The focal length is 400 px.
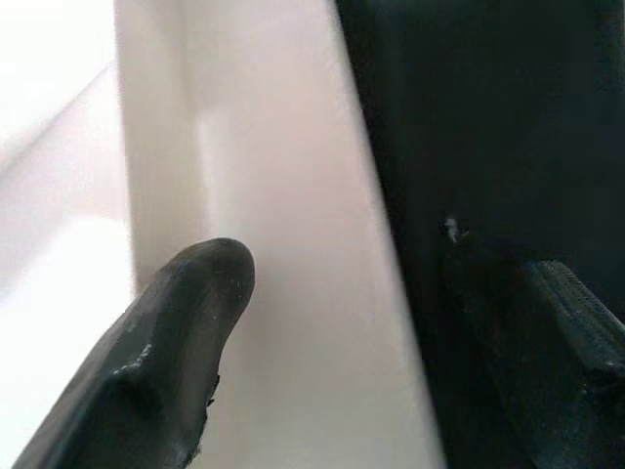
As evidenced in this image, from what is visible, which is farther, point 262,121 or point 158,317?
point 262,121

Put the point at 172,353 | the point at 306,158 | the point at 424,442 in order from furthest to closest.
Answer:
the point at 306,158, the point at 424,442, the point at 172,353

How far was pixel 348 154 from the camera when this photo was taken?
115 mm

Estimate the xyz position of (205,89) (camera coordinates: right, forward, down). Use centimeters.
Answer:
(-3.8, 13.8, -5.0)

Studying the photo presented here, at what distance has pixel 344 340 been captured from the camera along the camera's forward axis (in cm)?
10.1

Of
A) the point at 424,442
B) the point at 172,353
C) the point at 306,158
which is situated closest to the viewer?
the point at 172,353

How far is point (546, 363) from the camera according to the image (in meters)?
0.064

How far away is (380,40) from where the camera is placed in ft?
0.394

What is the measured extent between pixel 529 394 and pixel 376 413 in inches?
1.45

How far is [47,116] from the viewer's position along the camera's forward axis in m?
0.161

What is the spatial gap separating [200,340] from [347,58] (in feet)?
0.312

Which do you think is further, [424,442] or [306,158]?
[306,158]

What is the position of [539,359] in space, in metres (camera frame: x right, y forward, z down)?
(0.037, 0.065, 0.021)

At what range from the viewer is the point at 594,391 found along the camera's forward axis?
2.22 inches

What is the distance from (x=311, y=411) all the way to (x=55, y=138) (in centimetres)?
14.5

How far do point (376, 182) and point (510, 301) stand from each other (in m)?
0.050

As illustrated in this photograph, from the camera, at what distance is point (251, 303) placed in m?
0.110

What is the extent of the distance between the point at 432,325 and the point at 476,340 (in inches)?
0.40

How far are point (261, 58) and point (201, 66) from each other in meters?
0.023

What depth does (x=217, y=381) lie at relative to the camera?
88 mm

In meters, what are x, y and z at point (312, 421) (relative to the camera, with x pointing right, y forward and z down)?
(0.000, 0.097, 0.046)

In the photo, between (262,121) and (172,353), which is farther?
(262,121)

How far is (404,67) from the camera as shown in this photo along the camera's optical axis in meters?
0.116
